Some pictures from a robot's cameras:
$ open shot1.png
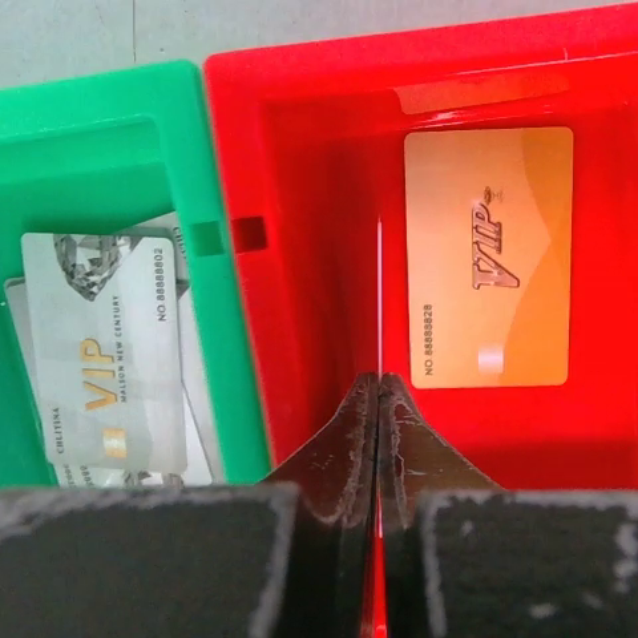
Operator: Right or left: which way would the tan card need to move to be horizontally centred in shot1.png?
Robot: Left
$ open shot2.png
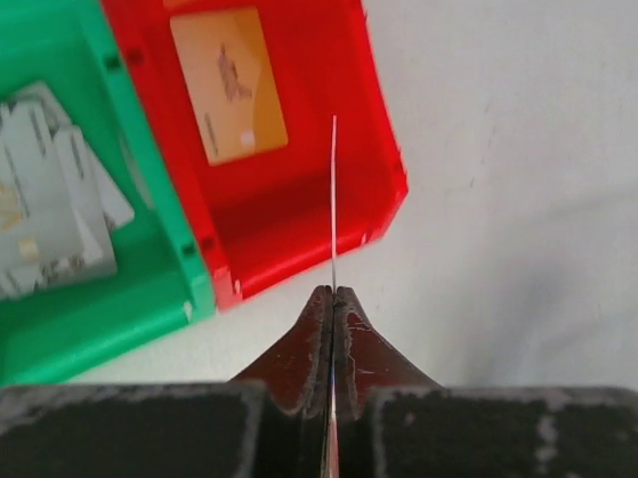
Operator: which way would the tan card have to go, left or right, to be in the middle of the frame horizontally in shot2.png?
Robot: Right
